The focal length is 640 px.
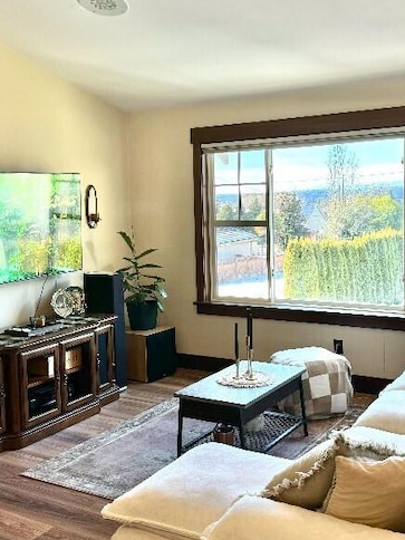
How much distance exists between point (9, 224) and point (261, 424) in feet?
7.33

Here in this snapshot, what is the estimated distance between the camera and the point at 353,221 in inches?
207

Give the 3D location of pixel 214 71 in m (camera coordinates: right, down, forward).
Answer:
(0.09, -1.54, 4.94)

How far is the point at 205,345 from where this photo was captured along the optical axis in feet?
19.7

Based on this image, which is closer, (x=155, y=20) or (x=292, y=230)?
(x=155, y=20)

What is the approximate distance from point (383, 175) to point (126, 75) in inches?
87.5

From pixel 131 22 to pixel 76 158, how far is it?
163 cm

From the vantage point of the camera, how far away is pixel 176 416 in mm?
4739

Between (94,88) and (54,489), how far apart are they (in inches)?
135

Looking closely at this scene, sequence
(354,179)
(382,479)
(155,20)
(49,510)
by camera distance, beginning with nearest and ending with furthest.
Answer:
(382,479), (49,510), (155,20), (354,179)

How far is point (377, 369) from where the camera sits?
5163 mm

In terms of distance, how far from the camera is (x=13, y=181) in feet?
14.8

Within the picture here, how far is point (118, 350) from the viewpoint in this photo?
5279 millimetres

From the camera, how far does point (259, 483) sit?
252 centimetres

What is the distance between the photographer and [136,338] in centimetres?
567

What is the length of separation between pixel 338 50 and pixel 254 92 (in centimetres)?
112

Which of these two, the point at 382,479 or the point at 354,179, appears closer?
the point at 382,479

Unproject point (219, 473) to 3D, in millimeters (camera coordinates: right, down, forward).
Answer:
(66, 809, 2583)

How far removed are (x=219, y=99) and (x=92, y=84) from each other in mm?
1119

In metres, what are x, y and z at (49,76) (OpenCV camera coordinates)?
(-1.25, -1.59, 5.17)

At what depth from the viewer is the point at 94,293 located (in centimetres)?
536

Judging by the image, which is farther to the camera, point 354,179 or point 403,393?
point 354,179

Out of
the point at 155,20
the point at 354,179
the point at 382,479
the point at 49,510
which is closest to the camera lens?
the point at 382,479
